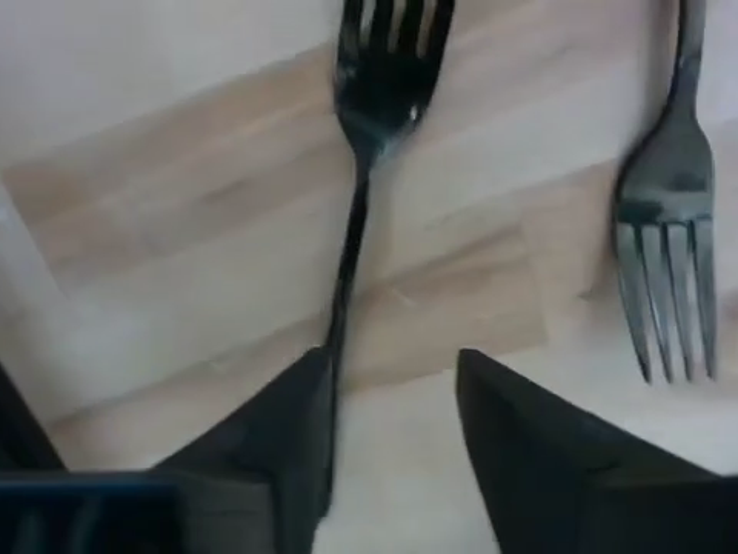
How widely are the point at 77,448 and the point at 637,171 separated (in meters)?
0.178

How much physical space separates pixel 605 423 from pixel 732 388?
10.1cm

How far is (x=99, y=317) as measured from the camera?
0.137m

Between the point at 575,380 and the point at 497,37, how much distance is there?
93 mm

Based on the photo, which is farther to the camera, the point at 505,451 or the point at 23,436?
the point at 23,436

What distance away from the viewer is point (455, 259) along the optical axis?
0.131 metres

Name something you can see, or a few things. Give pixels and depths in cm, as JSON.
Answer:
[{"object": "dark fork", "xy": [375, 93], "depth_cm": 11.5}]

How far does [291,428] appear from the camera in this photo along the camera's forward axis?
0.067 metres

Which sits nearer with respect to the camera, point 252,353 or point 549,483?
point 549,483

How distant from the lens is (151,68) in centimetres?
11.4

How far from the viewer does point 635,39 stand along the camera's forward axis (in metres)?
0.113

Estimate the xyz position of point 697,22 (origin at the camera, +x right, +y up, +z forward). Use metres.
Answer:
(0.072, 0.056, 0.112)

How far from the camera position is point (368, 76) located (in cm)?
11.4

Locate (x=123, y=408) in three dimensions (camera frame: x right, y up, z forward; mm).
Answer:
(-75, -40, 147)

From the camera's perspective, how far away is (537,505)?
0.071m

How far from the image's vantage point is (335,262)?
131mm

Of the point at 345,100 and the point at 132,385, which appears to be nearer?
the point at 345,100

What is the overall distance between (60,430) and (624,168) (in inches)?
6.95
